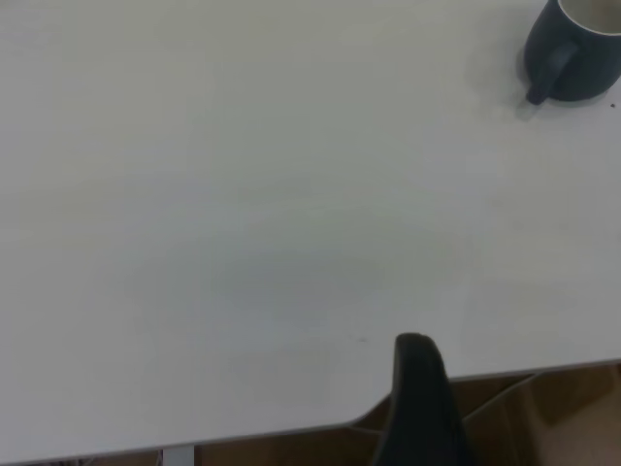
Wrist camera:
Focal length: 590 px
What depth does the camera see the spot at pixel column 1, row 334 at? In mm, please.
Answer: 466 mm
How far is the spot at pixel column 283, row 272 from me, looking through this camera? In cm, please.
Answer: 49 cm
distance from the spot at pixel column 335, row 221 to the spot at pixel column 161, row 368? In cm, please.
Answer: 18 cm
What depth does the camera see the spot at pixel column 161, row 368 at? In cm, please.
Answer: 46 cm
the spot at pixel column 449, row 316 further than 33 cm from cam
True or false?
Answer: true
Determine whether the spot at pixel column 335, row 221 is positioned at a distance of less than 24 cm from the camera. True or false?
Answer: false
